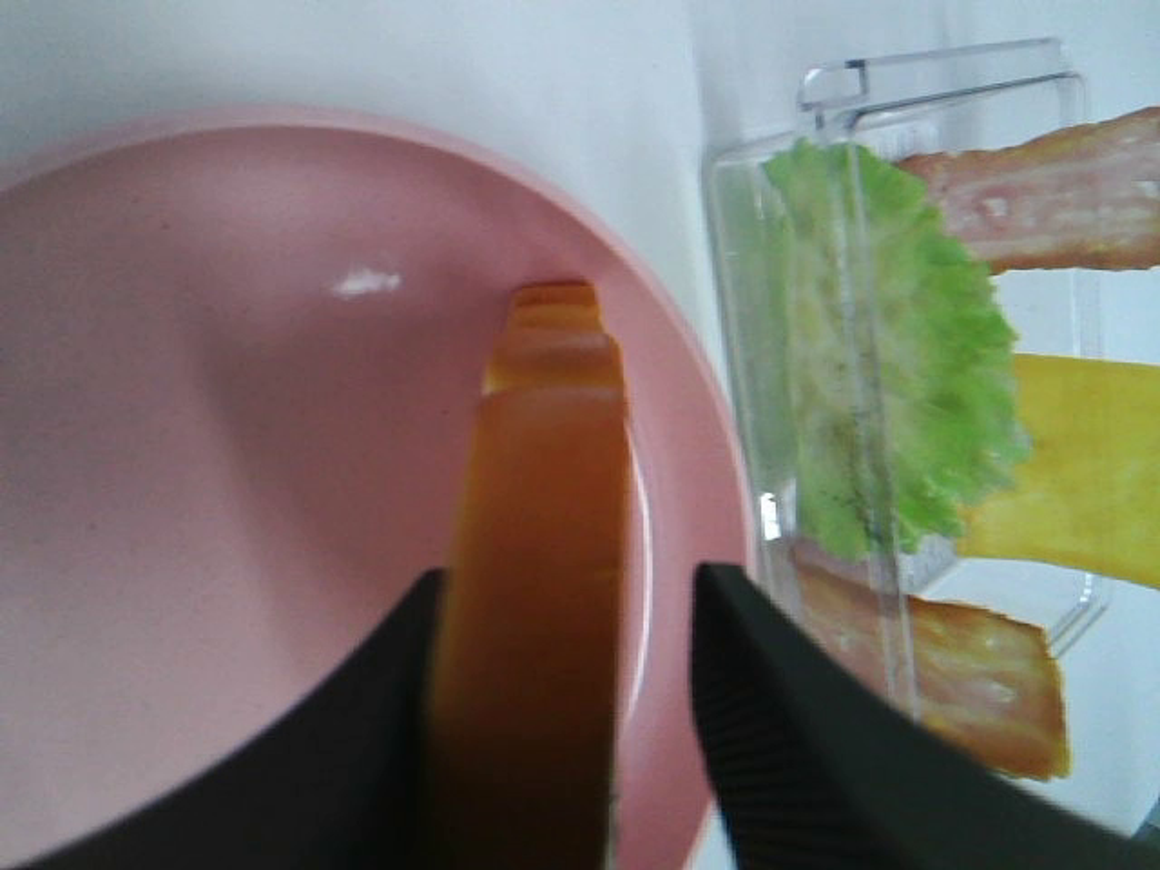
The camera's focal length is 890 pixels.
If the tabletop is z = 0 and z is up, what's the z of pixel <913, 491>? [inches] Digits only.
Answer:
2.2
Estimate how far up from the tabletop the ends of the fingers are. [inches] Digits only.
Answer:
3.3
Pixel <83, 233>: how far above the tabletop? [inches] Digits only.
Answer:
0.8
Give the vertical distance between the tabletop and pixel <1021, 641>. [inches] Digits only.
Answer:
3.1
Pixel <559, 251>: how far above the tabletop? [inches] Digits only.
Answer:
0.9
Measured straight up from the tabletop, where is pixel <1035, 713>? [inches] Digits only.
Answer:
3.2
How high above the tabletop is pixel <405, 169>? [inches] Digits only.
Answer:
0.9
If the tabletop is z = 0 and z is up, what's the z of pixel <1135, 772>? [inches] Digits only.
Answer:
0.0
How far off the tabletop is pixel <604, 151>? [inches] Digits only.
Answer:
0.0
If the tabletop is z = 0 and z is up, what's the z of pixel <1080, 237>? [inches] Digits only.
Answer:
2.0
